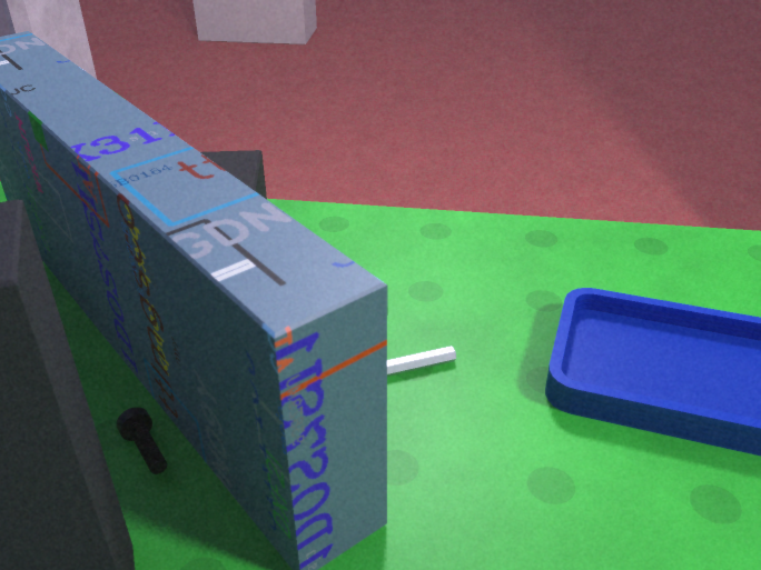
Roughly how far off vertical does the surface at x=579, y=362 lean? 90 deg
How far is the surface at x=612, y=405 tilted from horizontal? 90 deg
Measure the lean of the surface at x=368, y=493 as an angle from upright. 0 deg
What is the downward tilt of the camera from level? 35 deg
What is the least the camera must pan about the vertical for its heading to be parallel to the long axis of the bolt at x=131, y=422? 34 deg
